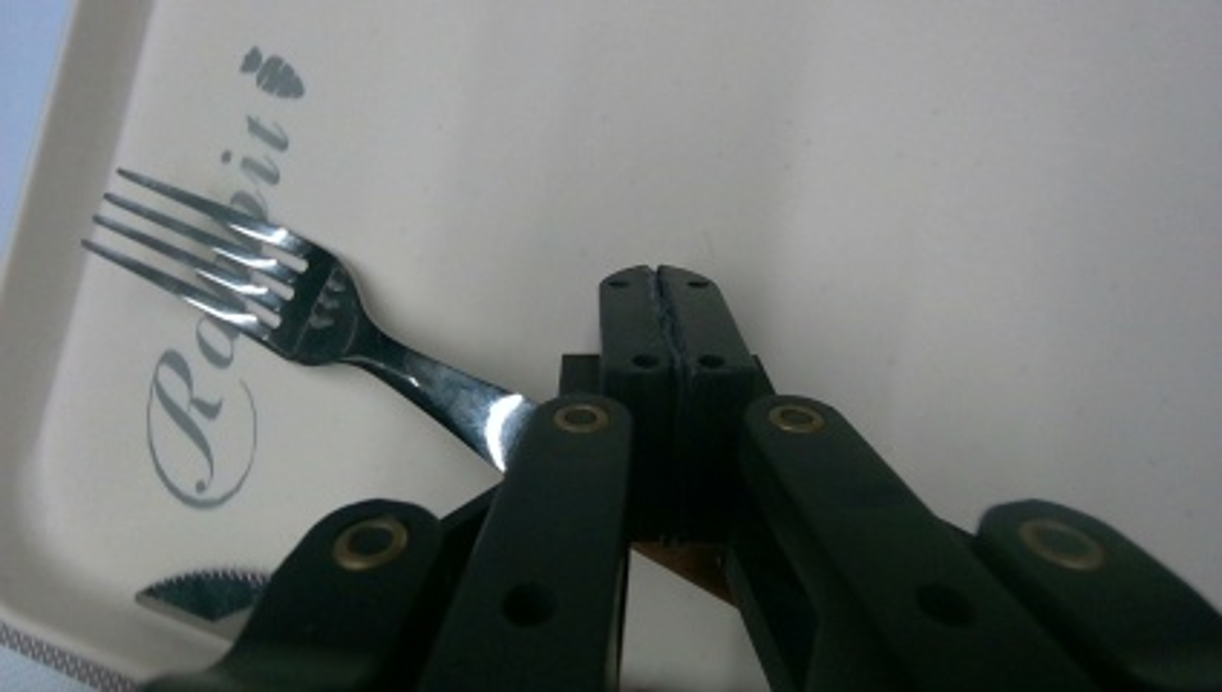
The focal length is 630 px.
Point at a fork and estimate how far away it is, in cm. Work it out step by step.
Pixel: (281, 295)
Opposite edges: (291, 358), (340, 263)
Size in the image = √((340 − 291)² + (358 − 263)²) = 107 px
Actual size ≈ 2.2 cm
Depth = focal length × actual size ÷ size in the image = 630 × 2.2 ÷ 107 = 13.0 cm
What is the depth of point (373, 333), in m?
0.125
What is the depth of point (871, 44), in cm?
10.8
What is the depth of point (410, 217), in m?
0.127
